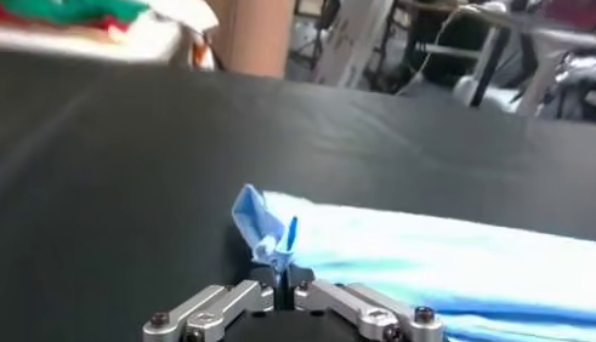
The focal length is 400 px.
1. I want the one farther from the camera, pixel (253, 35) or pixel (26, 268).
pixel (253, 35)
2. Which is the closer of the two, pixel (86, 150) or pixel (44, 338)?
pixel (44, 338)
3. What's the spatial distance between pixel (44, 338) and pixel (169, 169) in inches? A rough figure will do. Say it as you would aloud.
seven inches
